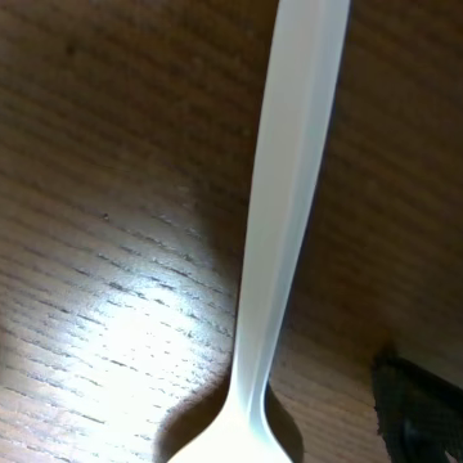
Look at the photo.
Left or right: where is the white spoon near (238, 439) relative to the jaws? Right, no doubt.
